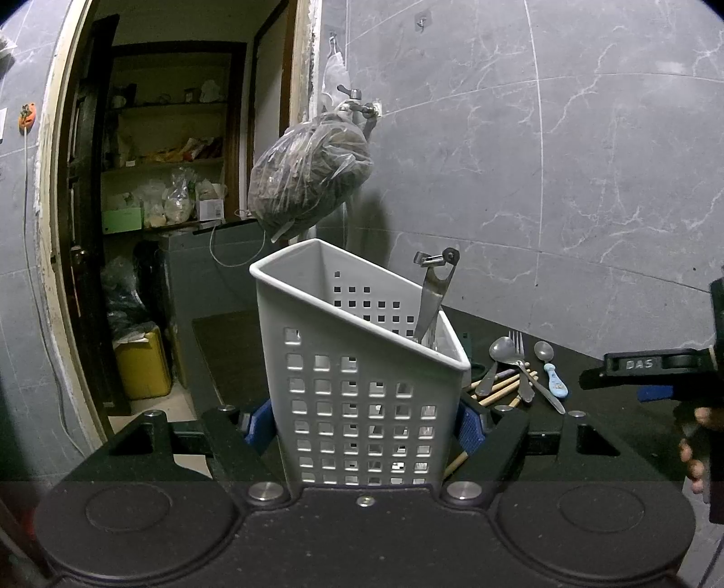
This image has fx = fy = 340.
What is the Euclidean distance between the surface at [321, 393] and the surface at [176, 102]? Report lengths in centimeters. 223.2 centimeters
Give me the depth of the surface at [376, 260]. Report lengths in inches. 34.4 inches
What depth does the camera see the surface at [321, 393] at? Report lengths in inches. 4.6 inches
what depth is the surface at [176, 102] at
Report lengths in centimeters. 150.9 centimeters
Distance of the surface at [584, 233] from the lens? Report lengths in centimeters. 42.7 centimeters
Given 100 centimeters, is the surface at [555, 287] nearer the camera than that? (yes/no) Yes
